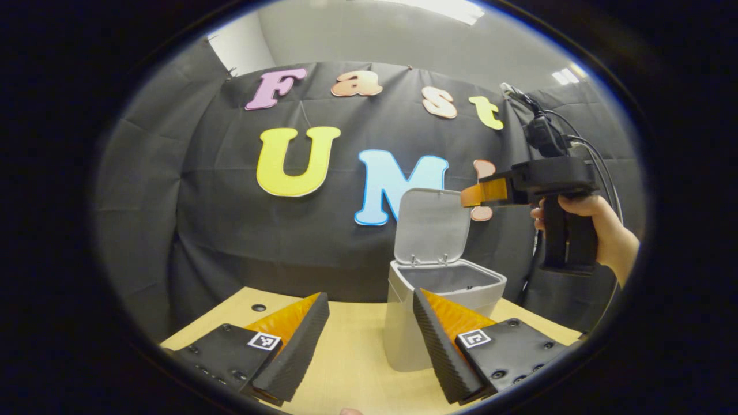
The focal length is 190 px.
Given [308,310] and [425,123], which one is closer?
[308,310]

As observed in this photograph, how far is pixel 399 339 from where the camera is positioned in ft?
0.89

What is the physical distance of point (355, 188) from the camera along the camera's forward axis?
669 mm

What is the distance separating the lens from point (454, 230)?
45.7 centimetres

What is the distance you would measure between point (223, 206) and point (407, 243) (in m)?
0.75

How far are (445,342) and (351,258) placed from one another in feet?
2.08

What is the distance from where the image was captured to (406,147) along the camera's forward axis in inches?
27.05

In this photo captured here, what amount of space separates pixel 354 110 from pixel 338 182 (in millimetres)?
363

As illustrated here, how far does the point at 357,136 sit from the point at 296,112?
32.0 cm

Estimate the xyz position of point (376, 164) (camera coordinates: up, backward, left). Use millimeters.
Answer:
(207, -668, -32)

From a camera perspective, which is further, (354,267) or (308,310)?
(354,267)

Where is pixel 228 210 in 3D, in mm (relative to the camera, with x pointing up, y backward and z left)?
(12, -619, 590)

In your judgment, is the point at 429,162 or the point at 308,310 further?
the point at 429,162

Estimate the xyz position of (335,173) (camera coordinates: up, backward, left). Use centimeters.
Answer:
(16.5, -65.9, 12.2)

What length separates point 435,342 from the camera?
73 millimetres

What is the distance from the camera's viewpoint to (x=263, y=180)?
63.6cm

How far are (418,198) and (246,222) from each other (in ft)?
2.13

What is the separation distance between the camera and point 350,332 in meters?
0.46

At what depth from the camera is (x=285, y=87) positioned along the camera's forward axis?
0.65 metres

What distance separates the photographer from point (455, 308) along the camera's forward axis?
100 mm

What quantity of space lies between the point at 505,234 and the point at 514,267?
0.25 m
